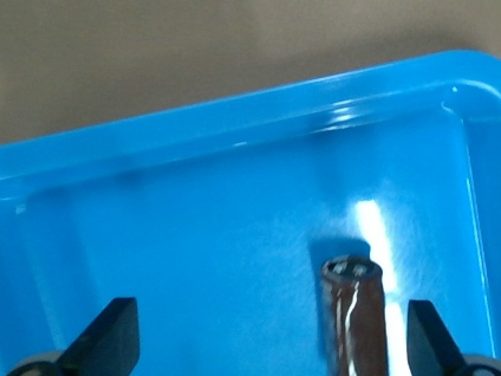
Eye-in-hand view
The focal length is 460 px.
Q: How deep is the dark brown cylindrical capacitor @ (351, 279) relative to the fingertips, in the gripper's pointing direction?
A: 38 mm more.
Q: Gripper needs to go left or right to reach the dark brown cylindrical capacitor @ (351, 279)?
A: Right for the dark brown cylindrical capacitor @ (351, 279).
